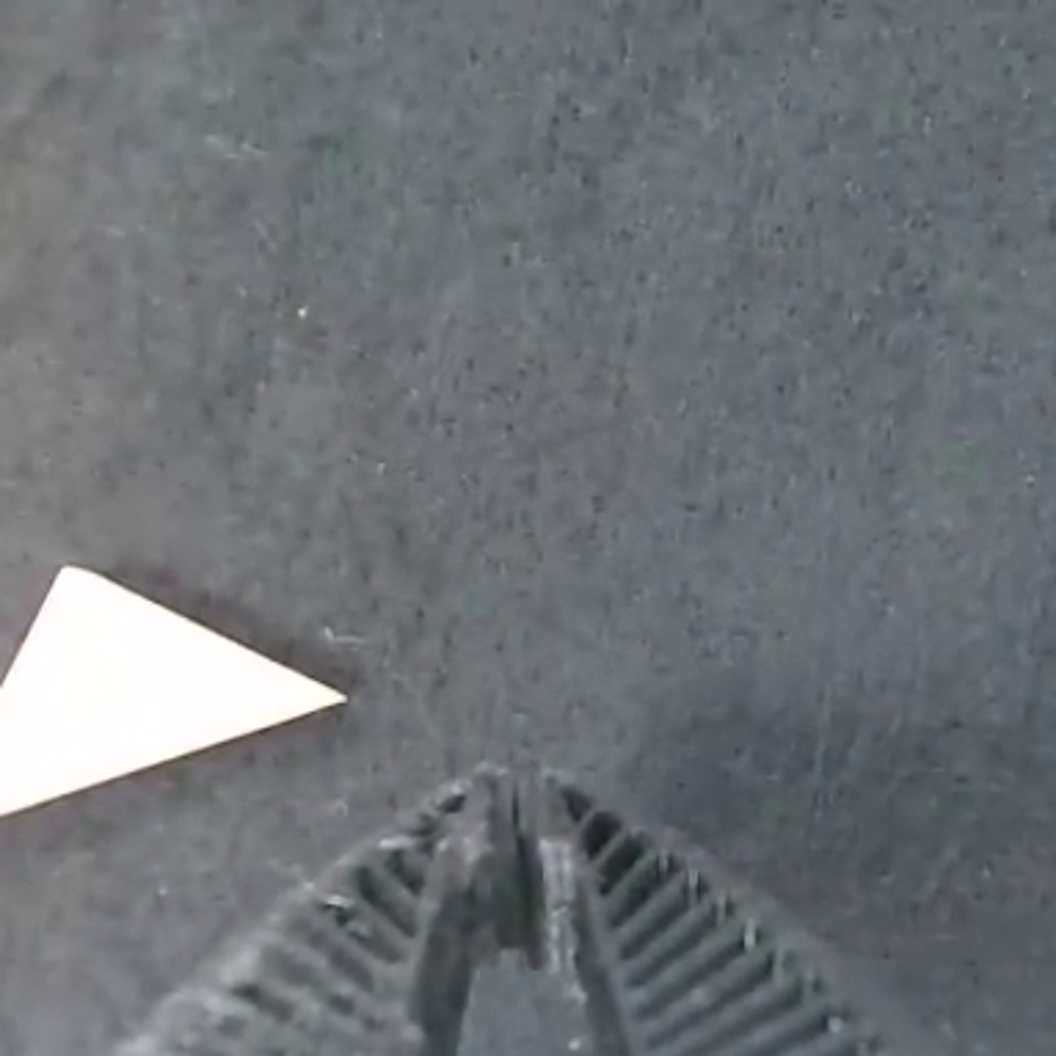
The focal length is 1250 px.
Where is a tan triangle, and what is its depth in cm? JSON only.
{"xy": [95, 707], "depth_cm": 14.7}
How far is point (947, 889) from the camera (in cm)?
16.4
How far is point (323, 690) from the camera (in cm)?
15.2
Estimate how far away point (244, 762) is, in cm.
15.5
